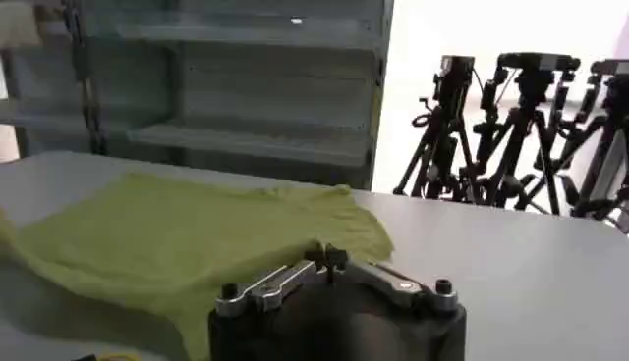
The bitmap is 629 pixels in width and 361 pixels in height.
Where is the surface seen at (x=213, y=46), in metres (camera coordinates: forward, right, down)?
(1.400, -0.452, -0.607)

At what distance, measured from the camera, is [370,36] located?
0.97 meters

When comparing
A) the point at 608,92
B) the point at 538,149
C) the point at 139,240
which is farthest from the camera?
the point at 538,149

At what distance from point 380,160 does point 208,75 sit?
0.86m

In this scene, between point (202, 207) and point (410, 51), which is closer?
point (202, 207)

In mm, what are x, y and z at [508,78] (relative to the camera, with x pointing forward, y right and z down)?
(1089, 642, -364)

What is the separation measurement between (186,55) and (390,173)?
1.05 m

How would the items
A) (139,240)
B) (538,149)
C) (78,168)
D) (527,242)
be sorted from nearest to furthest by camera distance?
(139,240) < (527,242) < (78,168) < (538,149)

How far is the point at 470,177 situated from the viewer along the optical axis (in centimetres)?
112.8

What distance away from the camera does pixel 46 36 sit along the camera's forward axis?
117.5cm

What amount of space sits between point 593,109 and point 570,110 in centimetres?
6.8

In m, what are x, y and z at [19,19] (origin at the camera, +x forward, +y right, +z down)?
(1.149, -1.060, -0.595)

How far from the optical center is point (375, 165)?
145.2cm

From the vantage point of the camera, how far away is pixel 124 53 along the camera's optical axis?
1.21 m

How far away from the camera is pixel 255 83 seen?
1.42m

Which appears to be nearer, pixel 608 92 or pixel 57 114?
pixel 608 92

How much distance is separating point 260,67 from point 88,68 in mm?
618

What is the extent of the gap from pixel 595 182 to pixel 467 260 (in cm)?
98.4

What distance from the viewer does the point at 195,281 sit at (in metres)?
0.36

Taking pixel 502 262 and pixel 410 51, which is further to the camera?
pixel 410 51

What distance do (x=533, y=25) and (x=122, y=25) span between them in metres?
1.58

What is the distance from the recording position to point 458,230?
52.1 centimetres

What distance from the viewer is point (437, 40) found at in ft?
4.36
